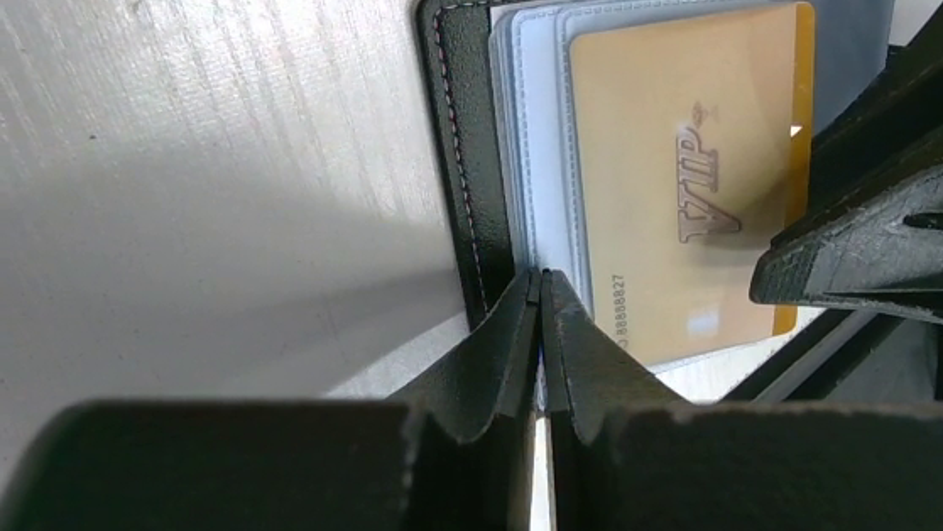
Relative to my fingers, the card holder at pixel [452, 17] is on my left.
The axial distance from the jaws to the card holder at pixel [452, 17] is 0.02 meters.
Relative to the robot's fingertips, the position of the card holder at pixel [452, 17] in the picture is higher.
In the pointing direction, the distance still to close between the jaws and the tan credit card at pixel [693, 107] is 0.02 meters.
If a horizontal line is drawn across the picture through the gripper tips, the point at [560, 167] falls above it.
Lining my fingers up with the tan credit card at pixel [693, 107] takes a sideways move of 0.03 meters right.
